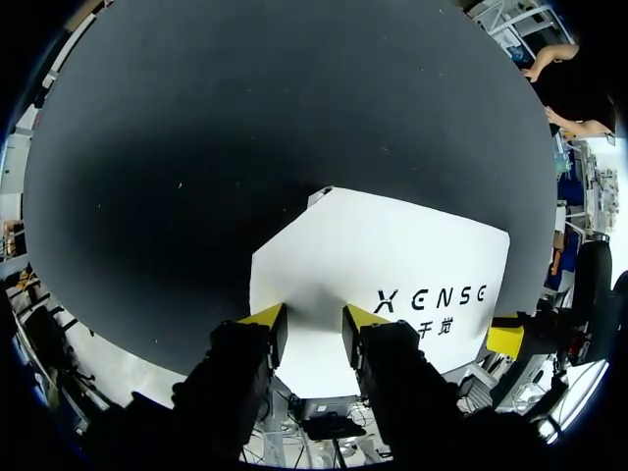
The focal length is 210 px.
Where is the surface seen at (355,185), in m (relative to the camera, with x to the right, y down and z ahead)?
(0.029, -0.032, 0.146)

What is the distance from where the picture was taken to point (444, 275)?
0.117m

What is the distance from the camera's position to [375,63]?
0.448 ft

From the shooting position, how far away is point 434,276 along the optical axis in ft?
0.379

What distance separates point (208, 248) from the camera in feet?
0.437

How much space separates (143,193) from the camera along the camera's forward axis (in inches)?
4.65

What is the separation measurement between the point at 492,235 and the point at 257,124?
0.671 ft

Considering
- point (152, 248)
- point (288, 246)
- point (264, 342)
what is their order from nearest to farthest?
1. point (264, 342)
2. point (288, 246)
3. point (152, 248)

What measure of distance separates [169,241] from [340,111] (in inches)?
6.39

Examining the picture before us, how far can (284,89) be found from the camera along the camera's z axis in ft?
0.421

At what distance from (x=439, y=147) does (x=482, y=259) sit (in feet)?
0.348

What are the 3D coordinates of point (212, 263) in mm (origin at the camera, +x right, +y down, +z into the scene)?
(-74, 24, 135)

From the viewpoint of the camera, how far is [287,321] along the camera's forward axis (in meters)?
0.104

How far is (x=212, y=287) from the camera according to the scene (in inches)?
5.38

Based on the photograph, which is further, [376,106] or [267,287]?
[376,106]

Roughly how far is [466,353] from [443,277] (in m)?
0.106

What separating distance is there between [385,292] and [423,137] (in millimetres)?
136

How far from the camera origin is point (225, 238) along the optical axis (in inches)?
5.30

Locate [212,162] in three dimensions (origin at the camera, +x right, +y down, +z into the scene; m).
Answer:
(-0.072, -0.048, 0.127)

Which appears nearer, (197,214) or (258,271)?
(258,271)

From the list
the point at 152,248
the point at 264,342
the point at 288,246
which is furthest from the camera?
the point at 152,248

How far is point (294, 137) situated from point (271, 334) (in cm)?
12.3
